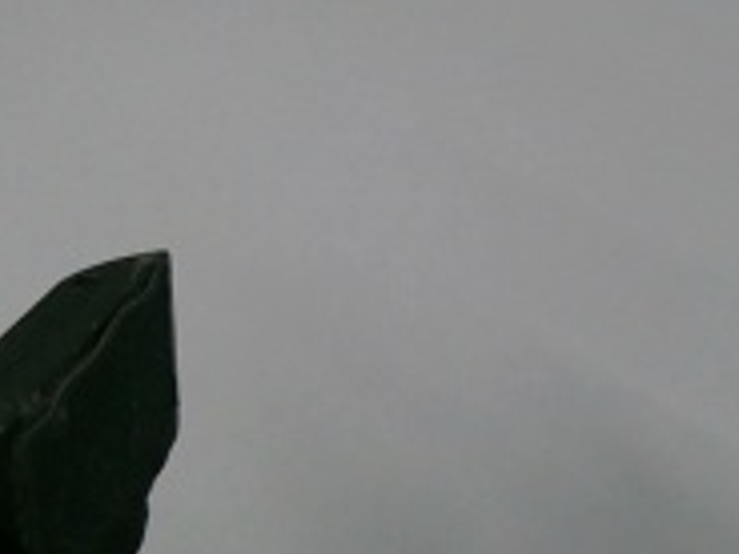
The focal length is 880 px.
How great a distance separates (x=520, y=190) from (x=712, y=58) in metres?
0.10

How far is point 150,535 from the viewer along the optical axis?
200mm

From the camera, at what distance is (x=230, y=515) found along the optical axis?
0.20 metres

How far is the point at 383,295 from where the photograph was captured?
9.54 inches

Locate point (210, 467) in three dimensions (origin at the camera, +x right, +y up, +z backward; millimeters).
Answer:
(-37, -45, -210)

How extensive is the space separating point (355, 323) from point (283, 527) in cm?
6.0

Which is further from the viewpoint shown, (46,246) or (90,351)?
(46,246)

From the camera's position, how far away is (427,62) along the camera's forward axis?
315mm

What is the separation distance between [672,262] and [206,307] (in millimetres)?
130

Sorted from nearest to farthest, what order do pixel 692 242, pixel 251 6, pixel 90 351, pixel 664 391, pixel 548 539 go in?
pixel 90 351, pixel 548 539, pixel 664 391, pixel 692 242, pixel 251 6

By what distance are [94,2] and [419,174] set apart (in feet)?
0.59

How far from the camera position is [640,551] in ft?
0.61

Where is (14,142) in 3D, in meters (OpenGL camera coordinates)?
(-0.123, 0.047, -0.303)

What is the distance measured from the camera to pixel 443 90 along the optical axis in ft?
0.99

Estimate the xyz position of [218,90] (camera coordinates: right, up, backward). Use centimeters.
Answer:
(-5.4, 6.8, -31.4)

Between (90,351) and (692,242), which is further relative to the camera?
(692,242)

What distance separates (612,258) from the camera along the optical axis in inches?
9.59

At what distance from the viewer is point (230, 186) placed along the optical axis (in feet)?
0.91

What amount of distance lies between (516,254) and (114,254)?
118 mm

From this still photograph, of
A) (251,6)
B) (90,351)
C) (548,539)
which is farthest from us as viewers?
(251,6)

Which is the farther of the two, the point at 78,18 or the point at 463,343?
the point at 78,18

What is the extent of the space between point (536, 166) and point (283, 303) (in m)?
0.09

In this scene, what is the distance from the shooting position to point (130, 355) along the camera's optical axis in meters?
0.08
